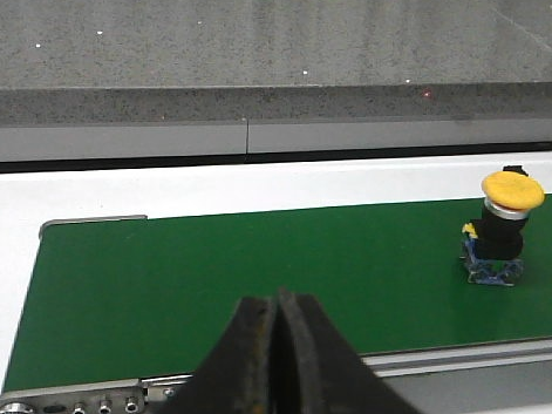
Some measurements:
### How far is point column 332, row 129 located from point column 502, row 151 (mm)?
214 mm

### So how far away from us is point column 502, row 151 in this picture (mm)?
690 mm

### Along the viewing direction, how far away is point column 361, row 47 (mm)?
681 mm

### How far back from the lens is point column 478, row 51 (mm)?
685 mm

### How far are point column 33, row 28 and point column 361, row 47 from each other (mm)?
390 mm

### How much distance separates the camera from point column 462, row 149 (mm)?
683 mm

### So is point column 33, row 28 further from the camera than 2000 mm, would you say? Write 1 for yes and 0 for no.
0

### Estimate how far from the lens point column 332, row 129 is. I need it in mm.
640 mm

